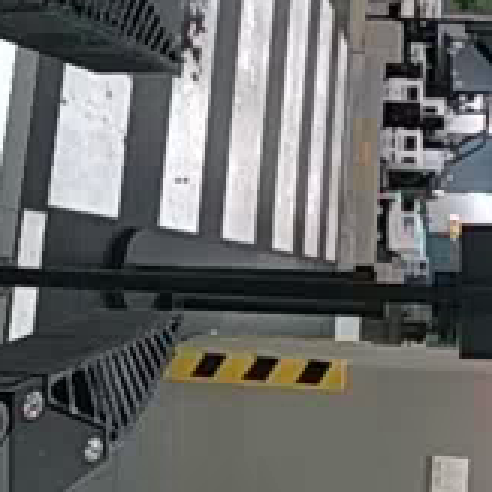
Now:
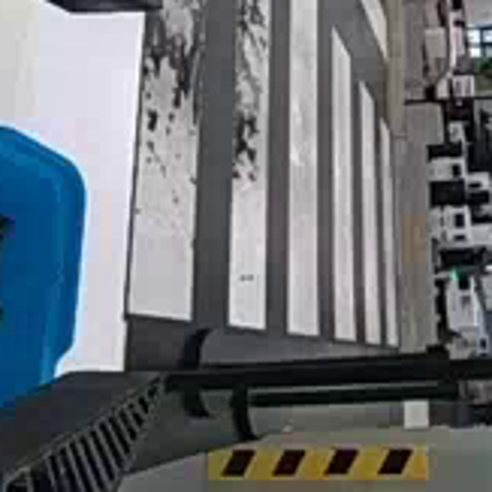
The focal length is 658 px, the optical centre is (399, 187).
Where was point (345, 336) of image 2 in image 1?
[282, 247]
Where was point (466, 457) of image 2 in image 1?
[382, 373]
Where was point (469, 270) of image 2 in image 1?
[415, 193]
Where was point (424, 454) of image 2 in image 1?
[342, 368]
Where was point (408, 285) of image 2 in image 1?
[353, 201]
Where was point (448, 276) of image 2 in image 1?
[393, 196]
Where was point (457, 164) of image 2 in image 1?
[414, 86]
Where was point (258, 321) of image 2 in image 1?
[190, 225]
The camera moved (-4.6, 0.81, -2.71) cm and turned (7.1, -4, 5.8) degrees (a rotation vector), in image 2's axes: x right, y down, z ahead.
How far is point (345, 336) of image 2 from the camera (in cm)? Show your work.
In image 1: (282, 247)
Lens distortion: small
Without the rotation = (282, 247) rotated by (-7.1, 4, -5.8) degrees = (338, 339)
Shift in x = 338 - 345 = -7 px, too small to triangulate
Depth ≈ 448.2 cm
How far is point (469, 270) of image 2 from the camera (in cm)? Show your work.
In image 1: (415, 193)
Lens distortion: small
Without the rotation = (415, 193) rotated by (-7.1, 4, -5.8) degrees = (466, 271)
Shift in x = 466 - 469 = -3 px, too small to triangulate
Depth ≈ 1003.1 cm
